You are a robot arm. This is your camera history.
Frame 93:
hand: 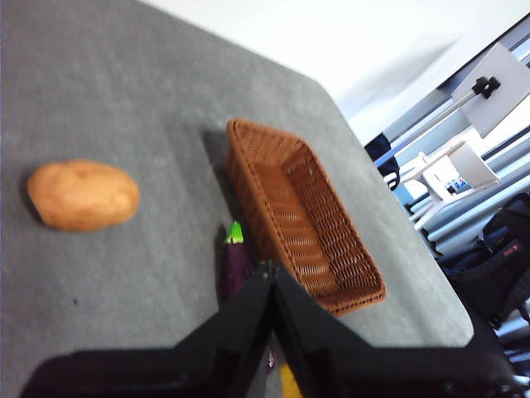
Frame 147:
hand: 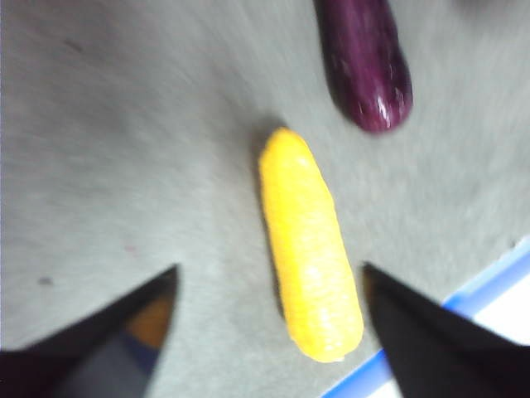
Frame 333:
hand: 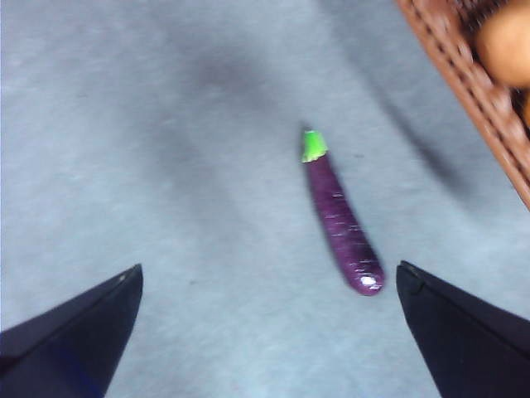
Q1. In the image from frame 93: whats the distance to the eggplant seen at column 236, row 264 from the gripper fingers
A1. 11.2 inches

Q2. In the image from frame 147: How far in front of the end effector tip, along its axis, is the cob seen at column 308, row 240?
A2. 2.7 inches

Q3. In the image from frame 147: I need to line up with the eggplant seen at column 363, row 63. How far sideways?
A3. Right: 2.1 inches

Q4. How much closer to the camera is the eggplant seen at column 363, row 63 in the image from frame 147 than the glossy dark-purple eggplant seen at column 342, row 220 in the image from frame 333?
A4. 5.7 inches

